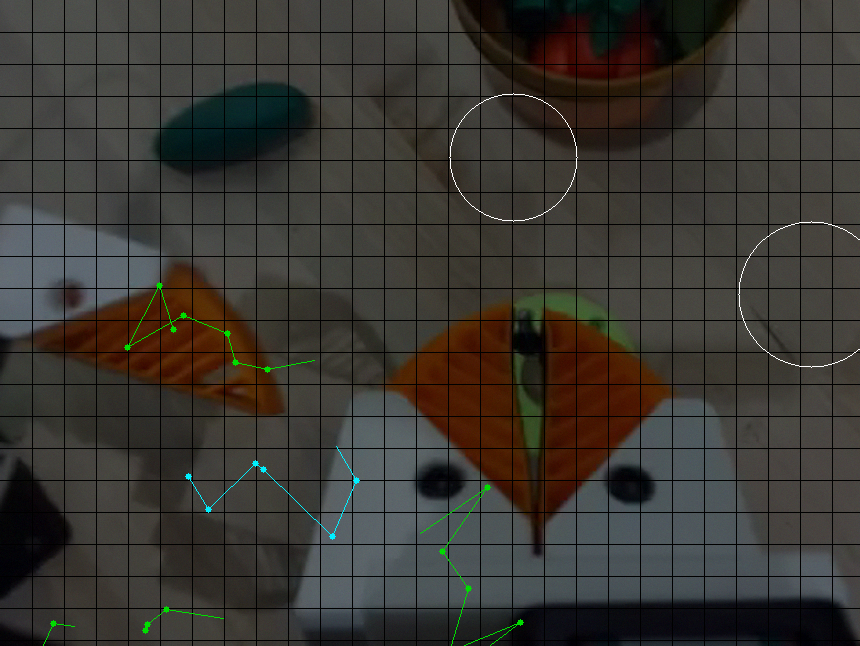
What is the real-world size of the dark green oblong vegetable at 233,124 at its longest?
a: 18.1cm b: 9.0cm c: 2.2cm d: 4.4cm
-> b
